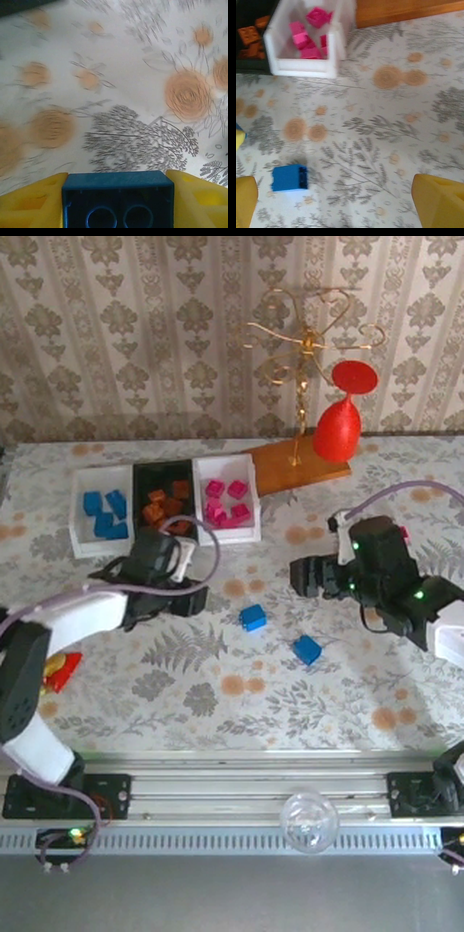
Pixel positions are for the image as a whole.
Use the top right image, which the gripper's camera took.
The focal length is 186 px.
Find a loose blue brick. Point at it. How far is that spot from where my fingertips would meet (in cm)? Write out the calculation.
Where the fingertips would meet: pixel (334, 184), depth ~ 9.3 cm
Loose blue brick: pixel (289, 178), depth ~ 24.4 cm
Ahead = object depth - fingertip depth = 24.4 - 9.3 = 15.1 cm
Right of the fingertips ~ -5.8 cm
Down from the fingertips ~ 4.9 cm
Distance = sqrt(ahead**2 + right**2 + down**2) = sqrt(15.1**2 + (-5.8)**2 + 4.9**2) = 16.9 cm
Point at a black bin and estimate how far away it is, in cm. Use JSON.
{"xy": [245, 64], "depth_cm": 35.0}
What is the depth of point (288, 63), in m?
0.310
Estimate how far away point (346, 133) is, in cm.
28.0
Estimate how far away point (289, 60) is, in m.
0.308
